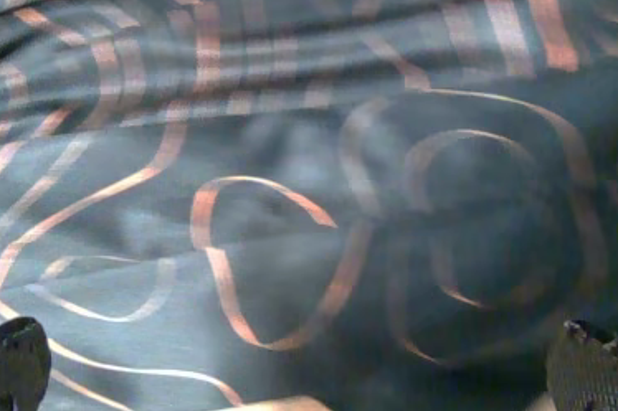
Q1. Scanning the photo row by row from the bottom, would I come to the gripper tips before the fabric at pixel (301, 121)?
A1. Yes.

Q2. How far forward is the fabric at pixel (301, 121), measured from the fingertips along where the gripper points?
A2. 7.2 cm from the fingertips.

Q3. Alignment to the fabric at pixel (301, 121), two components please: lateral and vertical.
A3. 0.0 cm right and 1.5 cm up, roughly.

